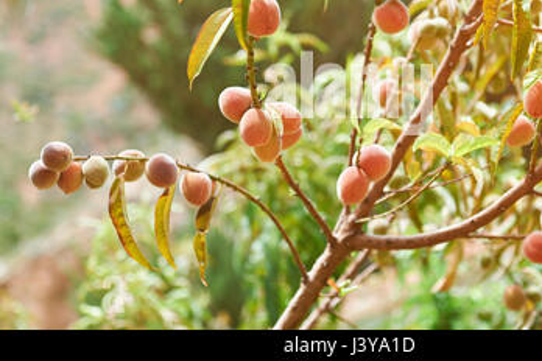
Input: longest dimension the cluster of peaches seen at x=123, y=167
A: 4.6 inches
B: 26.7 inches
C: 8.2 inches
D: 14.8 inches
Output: C: 8.2 inches
